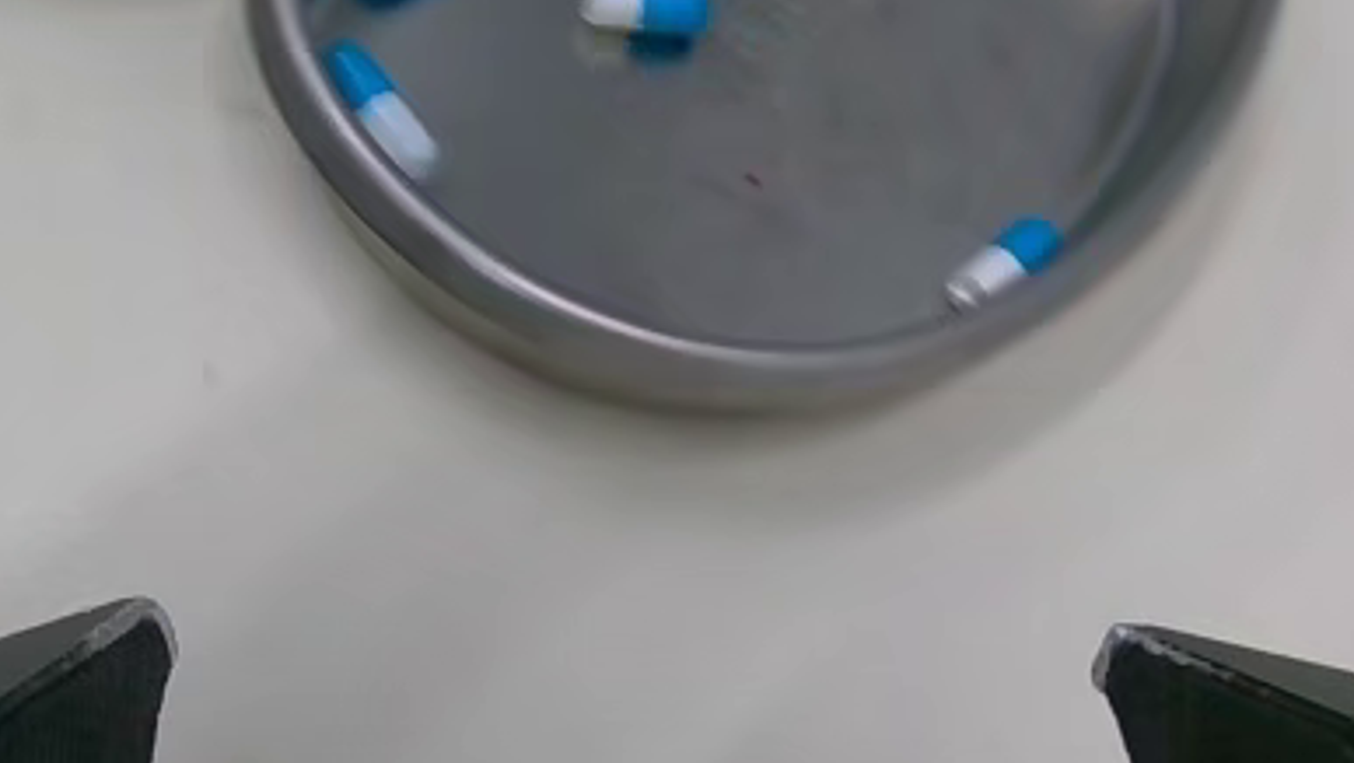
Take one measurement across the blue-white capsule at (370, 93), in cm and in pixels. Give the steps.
Physical span ≈ 2.1 cm
Edge pixels: (335, 46), (428, 173)
Span in pixels = sqrt((428 - 335)^2 + (173 - 46)^2) = 157 px
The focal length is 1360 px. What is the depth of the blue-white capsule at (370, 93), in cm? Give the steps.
Distance = focal length * physical span / span in pixels = 1360 * 2.1 / 157 = 18.2 cm
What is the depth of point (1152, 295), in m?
0.20
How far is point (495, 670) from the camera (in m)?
0.16
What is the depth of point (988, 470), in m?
0.18
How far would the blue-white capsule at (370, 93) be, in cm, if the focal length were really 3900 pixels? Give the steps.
Distance = focal length * physical span / span in pixels = 3900 * 2.1 / 157 = 52.2 cm
